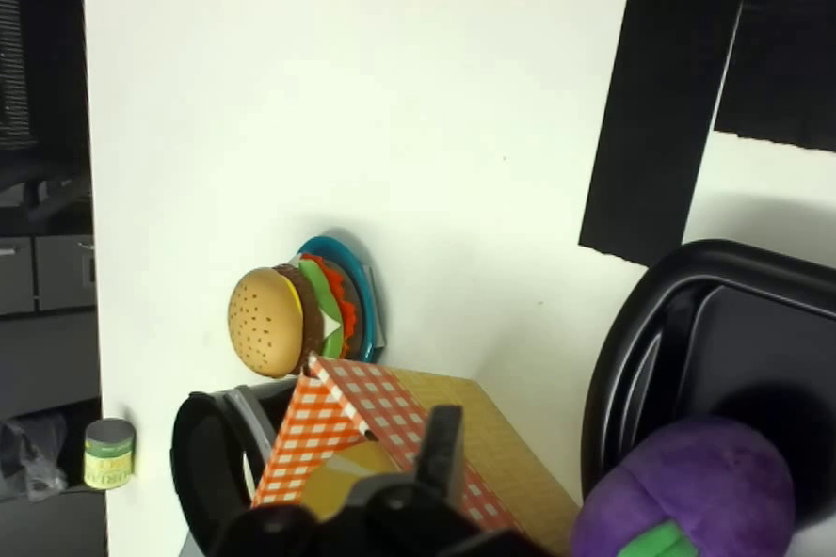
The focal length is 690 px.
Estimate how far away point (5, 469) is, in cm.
236.1
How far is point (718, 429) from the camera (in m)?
0.24
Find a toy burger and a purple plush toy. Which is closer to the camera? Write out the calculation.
Toy burger: at (303, 302), depth ≈ 38.7 cm
Purple plush toy: at (687, 514), depth ≈ 22.2 cm
Depths: 22.2 < 38.7
Closer: purple plush toy
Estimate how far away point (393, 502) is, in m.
0.11
